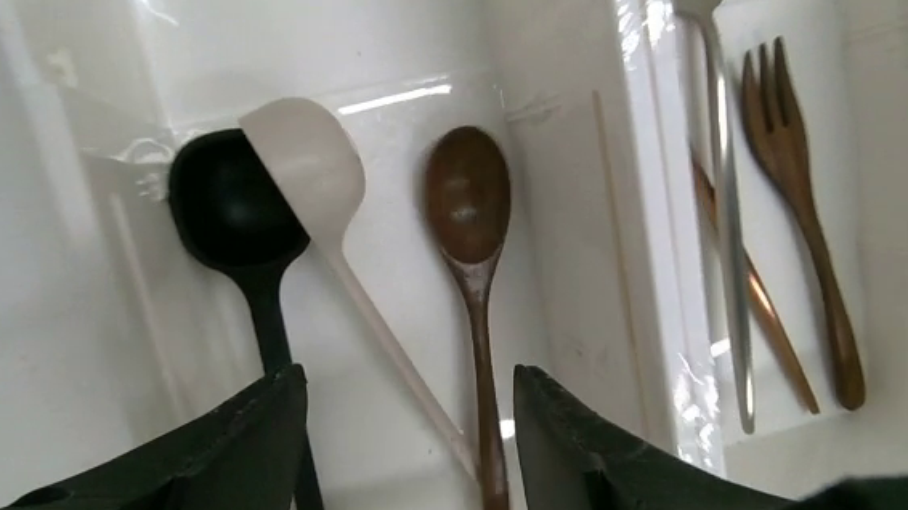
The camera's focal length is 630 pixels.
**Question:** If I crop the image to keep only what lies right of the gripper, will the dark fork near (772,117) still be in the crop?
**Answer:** yes

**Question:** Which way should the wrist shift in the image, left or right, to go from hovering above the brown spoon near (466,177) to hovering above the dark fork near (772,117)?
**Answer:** right

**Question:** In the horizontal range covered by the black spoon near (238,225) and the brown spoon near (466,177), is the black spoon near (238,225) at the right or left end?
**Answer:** left

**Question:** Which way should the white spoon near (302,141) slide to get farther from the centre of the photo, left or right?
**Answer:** left

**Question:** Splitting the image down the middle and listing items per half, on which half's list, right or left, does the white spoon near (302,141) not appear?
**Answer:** right

